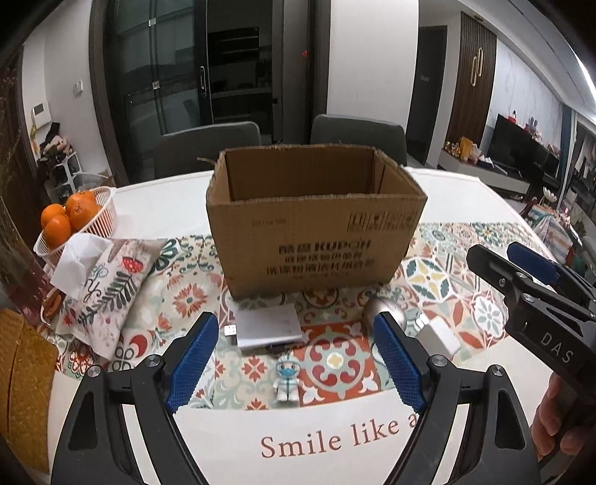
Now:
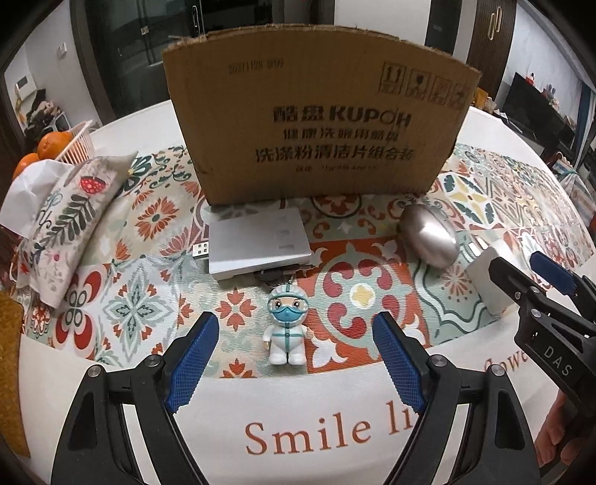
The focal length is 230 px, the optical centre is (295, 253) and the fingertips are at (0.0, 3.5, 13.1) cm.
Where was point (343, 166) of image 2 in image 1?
[324, 274]
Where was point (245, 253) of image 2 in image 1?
[260, 335]
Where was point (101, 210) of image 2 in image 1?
[140, 285]
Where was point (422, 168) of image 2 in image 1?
[383, 268]
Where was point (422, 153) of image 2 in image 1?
[381, 261]
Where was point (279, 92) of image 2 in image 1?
[282, 237]
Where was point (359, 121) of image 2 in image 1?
[334, 249]
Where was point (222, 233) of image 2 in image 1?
[245, 321]
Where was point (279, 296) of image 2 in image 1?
[282, 362]
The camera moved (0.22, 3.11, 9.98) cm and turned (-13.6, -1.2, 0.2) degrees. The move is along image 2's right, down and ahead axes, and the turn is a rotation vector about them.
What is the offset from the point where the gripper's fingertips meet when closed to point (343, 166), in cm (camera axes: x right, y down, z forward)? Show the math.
Same point in image 1: (324, 274)
Lens distortion: too large to triangulate
Estimated depth ≈ 17.7 cm
Right of the camera ≈ 3.9 cm
Down from the camera ≈ -7.2 cm
Offset = (right, down, depth) - fingertips = (3.9, -7.2, 17.7) - (0.0, 3.5, 13.1) = (3.9, -10.7, 4.6) cm
Between the fingers? no
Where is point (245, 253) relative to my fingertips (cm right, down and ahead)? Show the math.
Same point in image 1: (260, 335)
Lens distortion: too large to triangulate
Estimated depth ≈ 16.0 cm
Right of the camera = (x - centre x) * depth / focal length = (245 - 295) * 16.0 / 230 = -3.5 cm
Down from the camera = (y - centre y) * depth / focal length = (253 - 253) * 16.0 / 230 = 0.0 cm
Offset = (right, down, depth) - fingertips = (-3.5, 0.0, 16.0) - (0.0, 3.5, 13.1) = (-3.5, -3.5, 2.9) cm
Between the fingers? no
